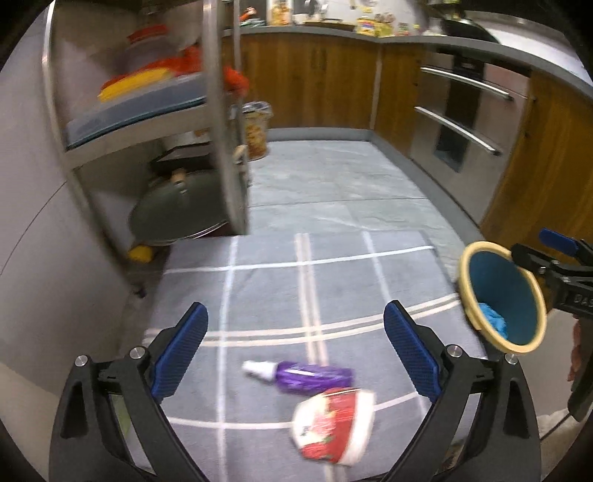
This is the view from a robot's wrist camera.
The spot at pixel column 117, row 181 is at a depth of 0.519 m.
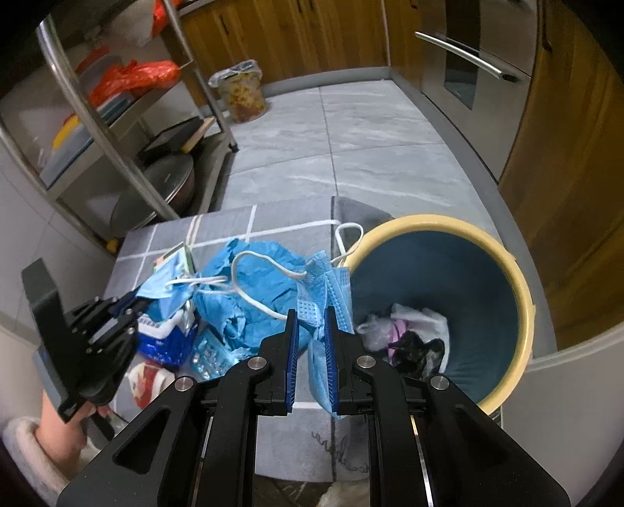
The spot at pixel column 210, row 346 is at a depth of 0.265 m.
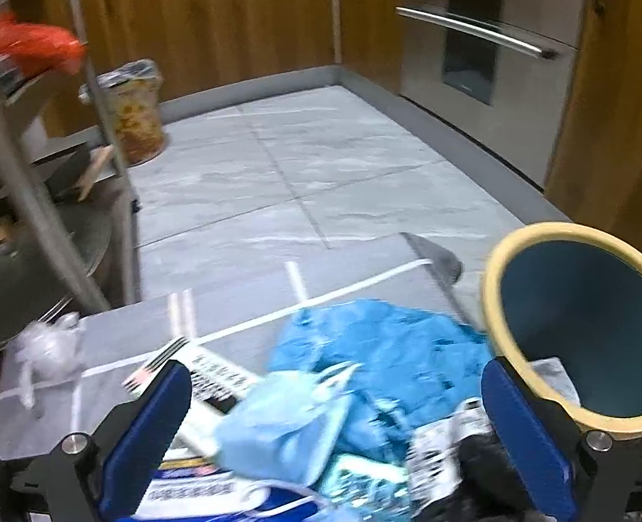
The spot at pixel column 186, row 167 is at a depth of 1.063 m.
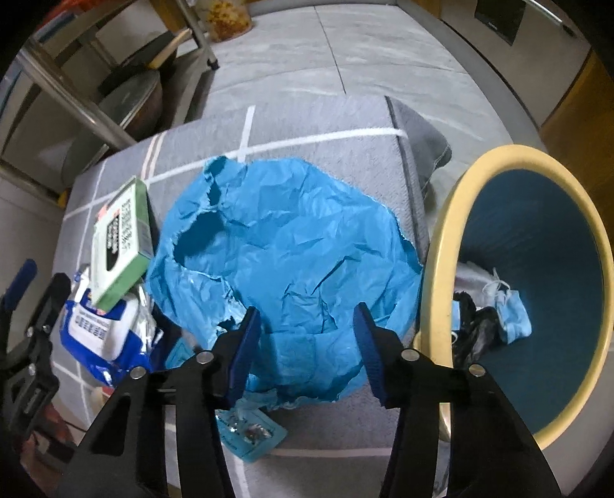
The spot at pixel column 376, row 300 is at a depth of 0.129 m.
